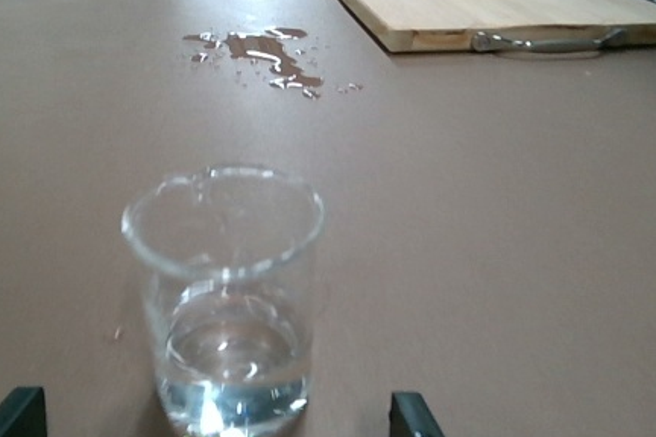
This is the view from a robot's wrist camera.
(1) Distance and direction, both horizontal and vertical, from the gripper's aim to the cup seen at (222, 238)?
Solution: left: 0.4 centimetres / up: 3.2 centimetres
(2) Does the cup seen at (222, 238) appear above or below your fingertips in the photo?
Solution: above
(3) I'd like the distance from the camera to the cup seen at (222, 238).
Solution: 23.4 centimetres
